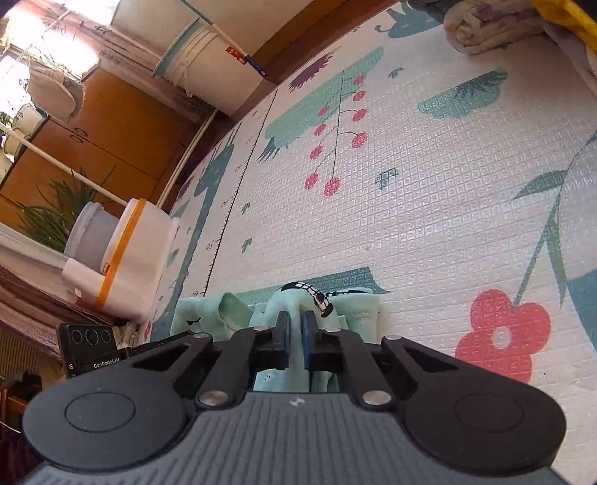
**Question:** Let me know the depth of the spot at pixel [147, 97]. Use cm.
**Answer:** Looks like 146.1 centimetres.

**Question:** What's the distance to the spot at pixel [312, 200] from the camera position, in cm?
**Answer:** It's roughly 31.8 centimetres from the lens.

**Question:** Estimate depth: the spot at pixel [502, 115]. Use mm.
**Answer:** 160 millimetres.

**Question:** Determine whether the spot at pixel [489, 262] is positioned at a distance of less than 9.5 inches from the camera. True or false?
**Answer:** True.

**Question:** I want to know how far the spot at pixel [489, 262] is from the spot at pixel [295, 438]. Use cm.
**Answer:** ~15.5 centimetres

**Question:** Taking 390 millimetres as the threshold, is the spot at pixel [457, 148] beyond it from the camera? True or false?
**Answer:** False.

